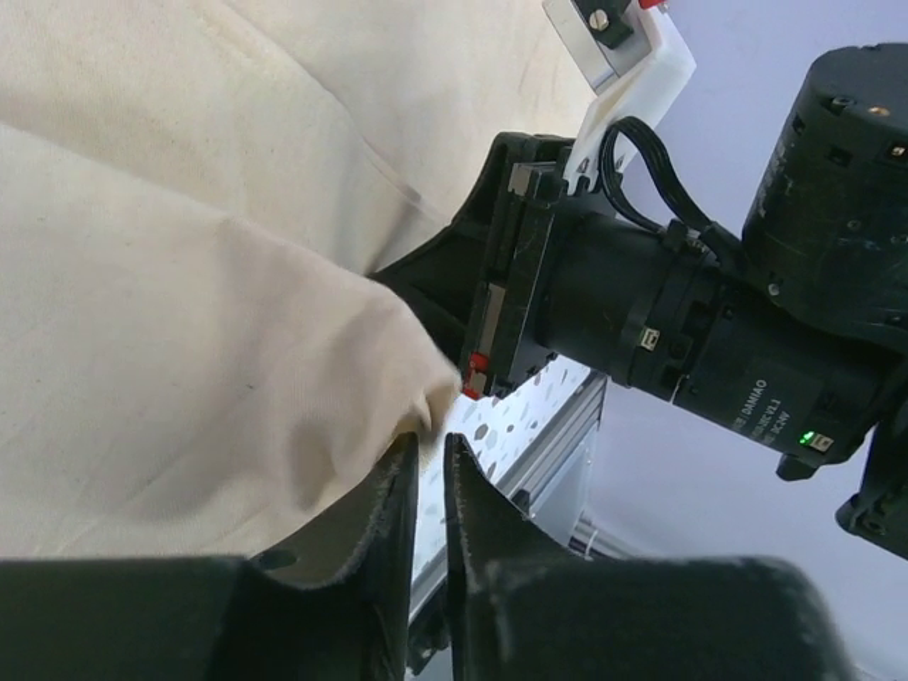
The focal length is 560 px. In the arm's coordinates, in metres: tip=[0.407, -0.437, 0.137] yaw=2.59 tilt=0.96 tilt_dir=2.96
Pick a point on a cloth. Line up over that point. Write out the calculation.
Cloth: pixel (213, 162)
Where the gripper would land: (200, 317)
Error right in the picture ≈ 0.020 m
Error up in the picture ≈ 0.051 m
Picture right, in the arm's axes = (cos(yaw), sin(yaw)) = (cos(2.59), sin(2.59)) = (-0.852, 0.524)
Picture up, in the arm's axes = (-sin(yaw), cos(yaw)) = (-0.524, -0.852)
Move = error right × picture right + error up × picture up = 0.020 × (-0.852, 0.524) + 0.051 × (-0.524, -0.852) = (-0.044, -0.033) m
Target = tip + move = (0.407, -0.437) + (-0.044, -0.033) = (0.363, -0.470) m
Distance to move = √((-0.044)² + (-0.033)²) = 0.055 m
Already lined up (within 0.02 m)? 0.055 ≥ 0.02, so no
